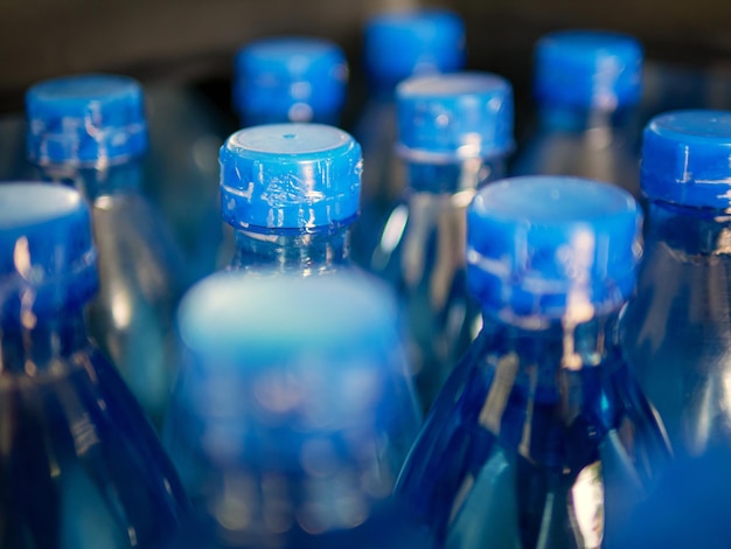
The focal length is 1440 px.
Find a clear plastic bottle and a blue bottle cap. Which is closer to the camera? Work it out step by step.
Clear plastic bottle: pixel (124, 222), depth ≈ 37.1 cm
Blue bottle cap: pixel (551, 247), depth ≈ 25.2 cm
Depths: 25.2 < 37.1
Answer: blue bottle cap
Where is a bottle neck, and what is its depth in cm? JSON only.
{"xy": [292, 251], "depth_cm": 30.0}
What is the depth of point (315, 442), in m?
0.22
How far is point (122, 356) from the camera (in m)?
0.36
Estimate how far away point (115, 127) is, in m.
0.34
